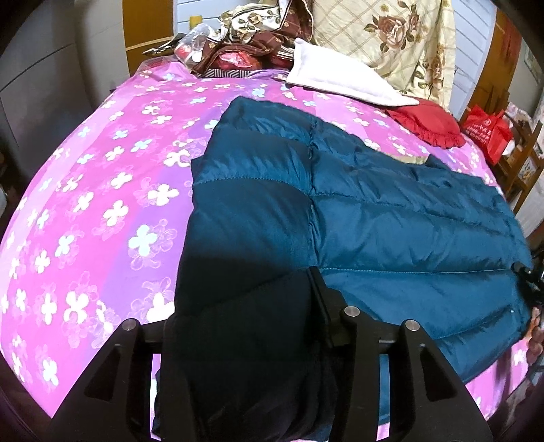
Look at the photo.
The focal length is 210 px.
> What's the length of the vector from the red ruffled cushion located at column 428, row 122 to the spot at column 158, row 83?
0.861 meters.
> Say the depth of the red ruffled cushion located at column 428, row 122.
0.446 meters.
> Now determine: the spot at column 395, row 284 or the white towel located at column 340, row 85, which is farther from the camera?
The white towel located at column 340, row 85.
> Judge whether the spot at column 190, row 83 lies more than 0.7 meters away from the camera. Write 1 for yes and 0 for no.
0
> am i right that the spot at column 399, row 223 is further from camera than the spot at column 158, row 83
Write 1 for yes and 0 for no.
0
> Let me know the depth of the spot at column 264, row 163.
0.165 meters.
> I'd like the distance from the camera to the spot at column 113, row 292.
0.169 meters.
> how far apart the spot at column 399, row 223 and the white towel located at column 340, row 85
0.544 meters.
